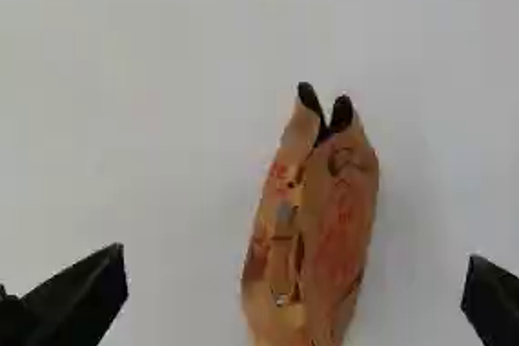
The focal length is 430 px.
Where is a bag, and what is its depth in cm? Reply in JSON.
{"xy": [315, 264], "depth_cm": 47.8}
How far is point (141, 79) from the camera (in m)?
0.79
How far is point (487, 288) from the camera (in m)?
0.17
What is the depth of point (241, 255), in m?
0.75
